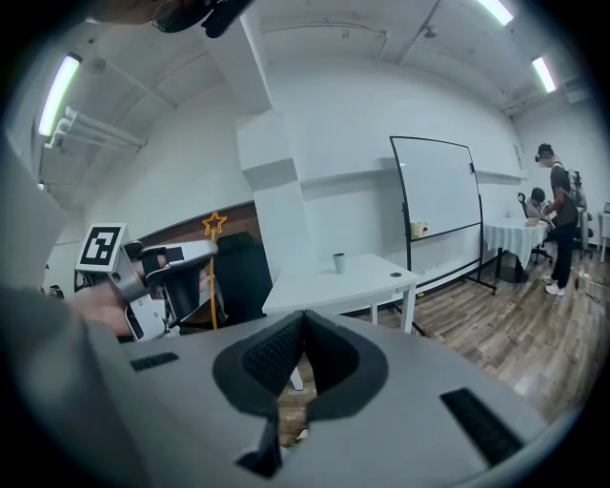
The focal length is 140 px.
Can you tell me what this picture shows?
A fisheye view past a gripper's dark fingers shows a white-walled room with a wood-look floor, a whiteboard on a stand, tables and people over on the right.
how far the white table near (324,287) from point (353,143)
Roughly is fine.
Close to 48 in.
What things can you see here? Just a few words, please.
Whiteboard, tables, cup, people, ceiling lights, gripper
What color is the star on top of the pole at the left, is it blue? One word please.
Orange
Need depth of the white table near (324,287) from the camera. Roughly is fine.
29 in.
